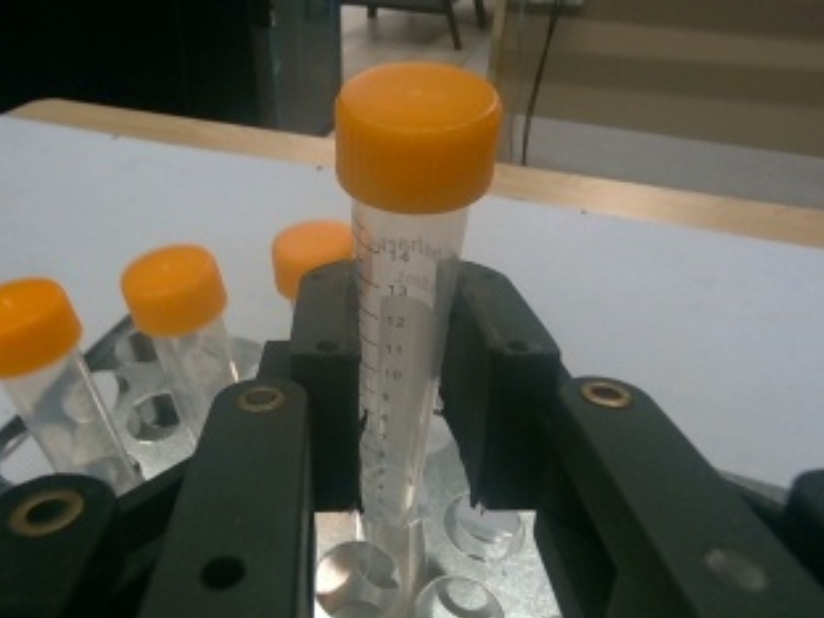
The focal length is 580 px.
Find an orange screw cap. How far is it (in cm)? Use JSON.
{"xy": [175, 291], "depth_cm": 11.8}
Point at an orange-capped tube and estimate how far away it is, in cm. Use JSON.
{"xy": [19, 328], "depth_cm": 11.0}
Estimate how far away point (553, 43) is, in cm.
139.6
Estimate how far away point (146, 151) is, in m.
0.488
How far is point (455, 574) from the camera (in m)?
0.126
